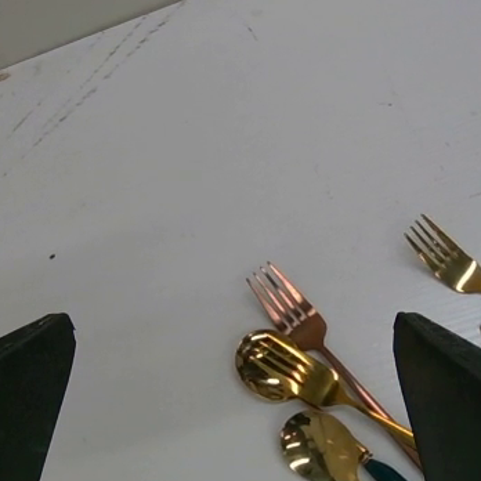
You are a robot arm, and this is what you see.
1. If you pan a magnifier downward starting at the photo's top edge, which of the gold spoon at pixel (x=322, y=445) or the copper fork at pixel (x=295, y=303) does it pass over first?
the copper fork
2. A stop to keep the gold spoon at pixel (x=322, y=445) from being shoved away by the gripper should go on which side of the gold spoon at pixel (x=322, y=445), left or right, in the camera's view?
right
